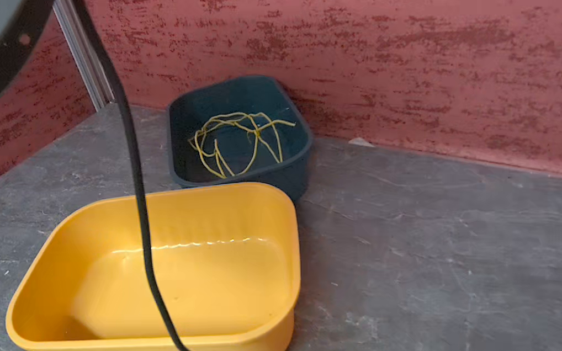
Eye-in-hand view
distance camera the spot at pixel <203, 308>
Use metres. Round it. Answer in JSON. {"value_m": 0.33}
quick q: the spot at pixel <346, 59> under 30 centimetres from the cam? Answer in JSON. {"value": false}
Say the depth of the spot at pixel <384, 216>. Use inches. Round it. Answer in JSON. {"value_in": 16}
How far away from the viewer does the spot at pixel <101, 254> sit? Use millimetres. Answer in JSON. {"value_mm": 391}
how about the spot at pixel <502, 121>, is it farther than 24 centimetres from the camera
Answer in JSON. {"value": true}
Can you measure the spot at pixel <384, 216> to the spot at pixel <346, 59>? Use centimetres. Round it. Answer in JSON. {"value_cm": 20}
